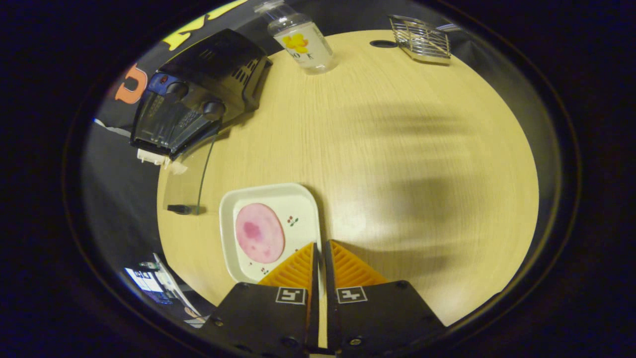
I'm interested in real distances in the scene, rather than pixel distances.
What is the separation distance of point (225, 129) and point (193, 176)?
14.8cm

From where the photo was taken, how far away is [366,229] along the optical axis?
0.13 m

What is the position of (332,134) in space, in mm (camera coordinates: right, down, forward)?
(14, -59, 163)

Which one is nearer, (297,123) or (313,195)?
(313,195)

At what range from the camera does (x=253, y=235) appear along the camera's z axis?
16.9 centimetres

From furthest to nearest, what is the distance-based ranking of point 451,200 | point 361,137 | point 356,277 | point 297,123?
point 297,123 → point 361,137 → point 451,200 → point 356,277

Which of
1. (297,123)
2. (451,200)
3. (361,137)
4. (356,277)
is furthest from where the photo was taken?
(297,123)

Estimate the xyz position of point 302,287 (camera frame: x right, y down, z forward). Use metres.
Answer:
(-0.010, 0.071, 0.076)

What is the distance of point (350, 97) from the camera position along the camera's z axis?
0.538 ft

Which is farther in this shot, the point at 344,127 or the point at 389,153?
the point at 344,127

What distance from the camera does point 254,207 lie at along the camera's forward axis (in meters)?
0.17

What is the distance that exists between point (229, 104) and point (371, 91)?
19.4cm

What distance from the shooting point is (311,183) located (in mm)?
161

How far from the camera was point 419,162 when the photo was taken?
124 mm

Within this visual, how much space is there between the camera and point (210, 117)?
7.06 inches

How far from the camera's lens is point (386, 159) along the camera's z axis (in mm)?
137

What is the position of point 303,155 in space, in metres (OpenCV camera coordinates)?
(-0.017, -0.035, 0.171)

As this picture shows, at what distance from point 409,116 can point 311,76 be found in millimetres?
167

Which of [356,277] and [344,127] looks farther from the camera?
[344,127]

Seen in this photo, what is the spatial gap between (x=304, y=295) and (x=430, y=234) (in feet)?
0.38

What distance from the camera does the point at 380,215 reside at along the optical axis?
0.13 meters

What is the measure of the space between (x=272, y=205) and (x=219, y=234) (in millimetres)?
130

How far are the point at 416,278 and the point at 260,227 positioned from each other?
17.7cm
